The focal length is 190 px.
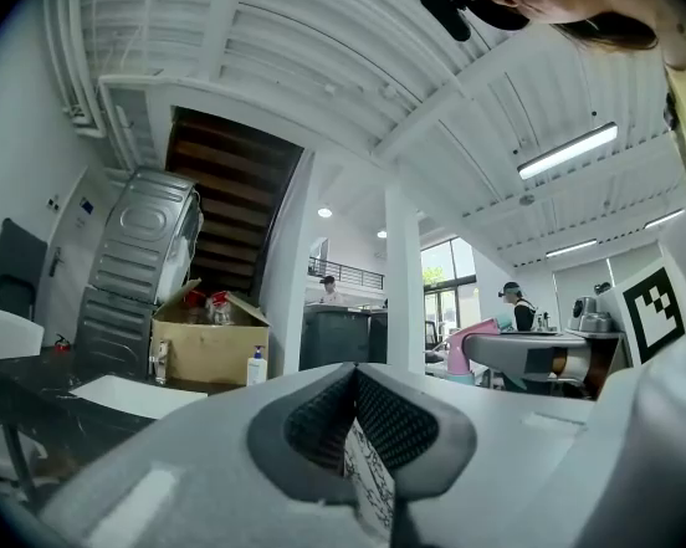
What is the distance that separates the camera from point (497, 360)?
0.12 m

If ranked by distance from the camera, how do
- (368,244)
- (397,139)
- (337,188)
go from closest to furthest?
(397,139), (337,188), (368,244)

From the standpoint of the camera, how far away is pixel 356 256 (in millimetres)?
8091

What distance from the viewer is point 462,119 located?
123.6cm

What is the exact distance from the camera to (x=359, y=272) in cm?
782.1

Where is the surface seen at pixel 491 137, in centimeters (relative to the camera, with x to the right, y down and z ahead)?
(146.3, -137.2, 130.6)

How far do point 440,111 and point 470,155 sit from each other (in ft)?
2.53

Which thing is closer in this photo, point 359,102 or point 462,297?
point 359,102

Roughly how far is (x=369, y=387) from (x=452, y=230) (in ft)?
10.00

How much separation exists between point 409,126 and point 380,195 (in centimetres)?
435.6

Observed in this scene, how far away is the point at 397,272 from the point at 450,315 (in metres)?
5.91

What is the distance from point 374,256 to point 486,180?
21.838 ft

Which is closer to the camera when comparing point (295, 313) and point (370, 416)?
point (370, 416)

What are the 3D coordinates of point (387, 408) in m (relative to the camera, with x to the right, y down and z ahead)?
(0.019, 0.060, 0.072)

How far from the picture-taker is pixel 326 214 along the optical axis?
6749 mm

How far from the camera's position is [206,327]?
699 mm

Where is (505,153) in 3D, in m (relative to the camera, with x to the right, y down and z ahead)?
(1.738, -1.315, 1.415)

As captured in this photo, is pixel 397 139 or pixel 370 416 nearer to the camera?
pixel 370 416

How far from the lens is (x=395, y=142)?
1473 mm

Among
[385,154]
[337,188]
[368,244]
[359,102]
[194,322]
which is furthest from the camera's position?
[368,244]

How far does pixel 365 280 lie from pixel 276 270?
6.27 metres

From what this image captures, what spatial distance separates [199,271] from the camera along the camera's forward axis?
2248 mm

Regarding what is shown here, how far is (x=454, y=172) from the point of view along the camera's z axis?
6.059ft
